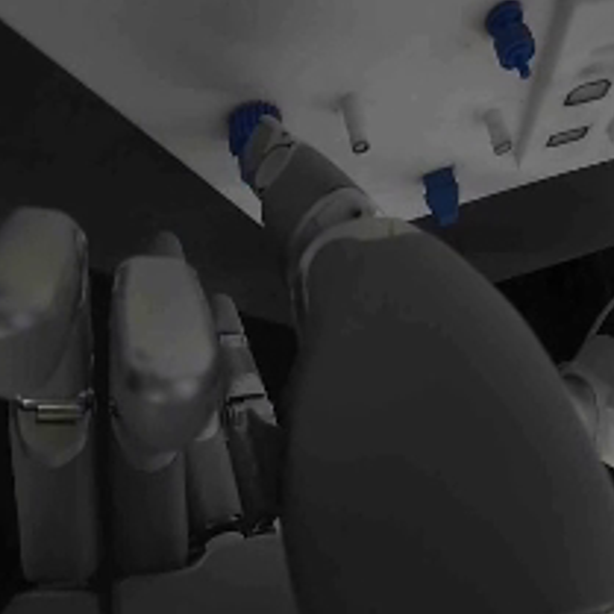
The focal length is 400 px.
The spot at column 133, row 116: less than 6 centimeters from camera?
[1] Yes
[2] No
2
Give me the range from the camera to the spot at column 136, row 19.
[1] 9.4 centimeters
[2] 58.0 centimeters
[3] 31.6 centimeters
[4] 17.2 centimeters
1
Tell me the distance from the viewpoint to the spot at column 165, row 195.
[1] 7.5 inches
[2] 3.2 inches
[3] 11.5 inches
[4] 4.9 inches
1
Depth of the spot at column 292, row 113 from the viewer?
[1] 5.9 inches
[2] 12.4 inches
1
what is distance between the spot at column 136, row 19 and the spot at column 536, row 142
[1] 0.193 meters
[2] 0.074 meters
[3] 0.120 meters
1
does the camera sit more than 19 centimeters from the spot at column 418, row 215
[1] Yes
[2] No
1
